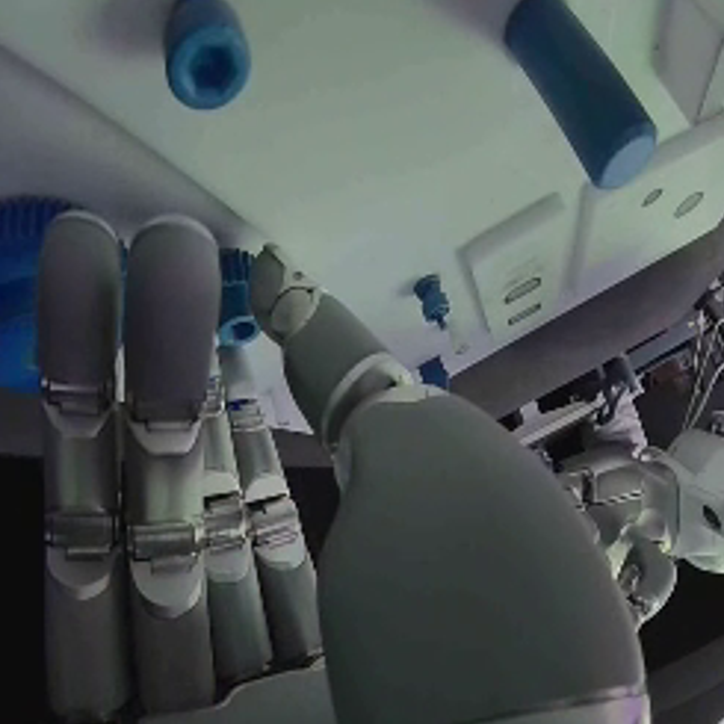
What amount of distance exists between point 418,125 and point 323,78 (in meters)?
0.032

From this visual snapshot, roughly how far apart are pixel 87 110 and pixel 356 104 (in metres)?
0.060

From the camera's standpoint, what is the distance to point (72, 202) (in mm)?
83

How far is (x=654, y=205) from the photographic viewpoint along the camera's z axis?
0.188m

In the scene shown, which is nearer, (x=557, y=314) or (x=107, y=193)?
(x=107, y=193)

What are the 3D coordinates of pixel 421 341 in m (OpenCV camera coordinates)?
(0.037, -0.011, 0.252)

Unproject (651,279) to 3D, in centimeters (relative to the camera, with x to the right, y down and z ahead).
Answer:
(27.9, -7.2, 33.1)

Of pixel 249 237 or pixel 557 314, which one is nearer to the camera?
pixel 249 237

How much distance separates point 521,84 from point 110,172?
10.7 cm

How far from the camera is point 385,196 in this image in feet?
0.413

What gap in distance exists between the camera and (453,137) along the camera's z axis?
11.1 cm

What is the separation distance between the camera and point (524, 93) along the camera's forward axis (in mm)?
102

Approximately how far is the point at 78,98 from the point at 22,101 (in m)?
0.012

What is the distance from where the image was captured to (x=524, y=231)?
0.559 ft

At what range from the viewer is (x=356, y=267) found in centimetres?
15.8

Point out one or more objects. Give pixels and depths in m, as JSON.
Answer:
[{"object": "small blue knob", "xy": [205, 48], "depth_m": 0.050}, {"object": "blue cylinder", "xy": [577, 87], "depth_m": 0.067}]

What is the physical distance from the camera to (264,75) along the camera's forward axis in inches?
2.88

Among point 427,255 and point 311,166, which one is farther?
point 427,255
